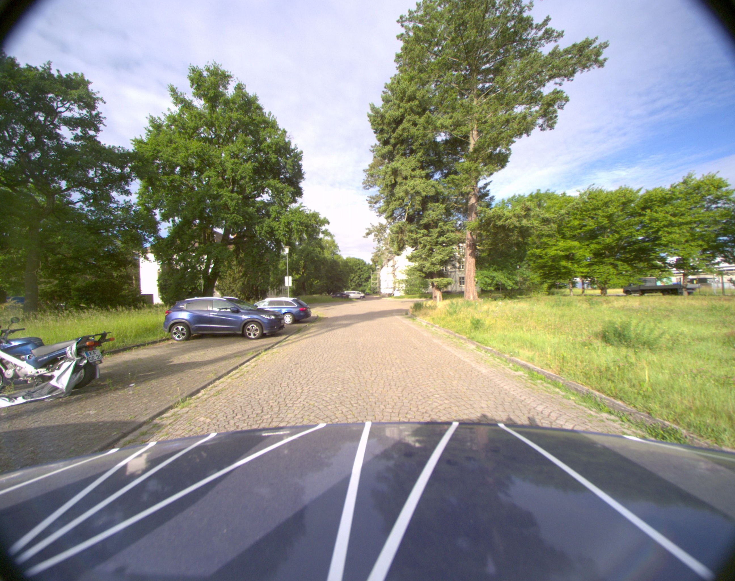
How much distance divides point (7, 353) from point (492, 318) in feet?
42.4

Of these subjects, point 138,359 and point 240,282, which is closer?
point 138,359

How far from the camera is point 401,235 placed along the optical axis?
70.3ft

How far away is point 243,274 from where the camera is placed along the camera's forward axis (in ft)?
150

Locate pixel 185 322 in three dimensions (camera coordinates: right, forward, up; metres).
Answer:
(-6.59, 9.27, -1.04)

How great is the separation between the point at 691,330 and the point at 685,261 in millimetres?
20701

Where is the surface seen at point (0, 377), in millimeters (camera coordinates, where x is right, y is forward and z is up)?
(-6095, 4270, -1387)

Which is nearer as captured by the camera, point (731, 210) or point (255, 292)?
point (731, 210)

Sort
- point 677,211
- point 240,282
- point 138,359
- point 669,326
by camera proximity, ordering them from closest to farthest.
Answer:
point 138,359 < point 669,326 < point 677,211 < point 240,282

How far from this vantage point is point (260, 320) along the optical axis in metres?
9.45

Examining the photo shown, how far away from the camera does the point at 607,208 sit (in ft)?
82.3

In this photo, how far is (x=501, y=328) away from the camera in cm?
813

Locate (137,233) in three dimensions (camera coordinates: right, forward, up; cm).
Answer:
(-1873, 2090, 485)

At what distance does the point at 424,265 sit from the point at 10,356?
66.8 ft

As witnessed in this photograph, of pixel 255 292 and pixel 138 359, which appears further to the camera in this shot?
pixel 255 292

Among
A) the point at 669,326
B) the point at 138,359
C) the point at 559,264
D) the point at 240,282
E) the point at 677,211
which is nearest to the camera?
the point at 138,359

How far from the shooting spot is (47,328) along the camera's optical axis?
7020mm

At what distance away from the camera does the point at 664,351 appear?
16.8 ft

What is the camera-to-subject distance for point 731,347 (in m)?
5.68

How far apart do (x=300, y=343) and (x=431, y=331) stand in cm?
544

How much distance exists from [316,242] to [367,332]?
55725mm

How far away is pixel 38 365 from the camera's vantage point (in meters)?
4.23

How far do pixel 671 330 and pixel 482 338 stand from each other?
226 inches
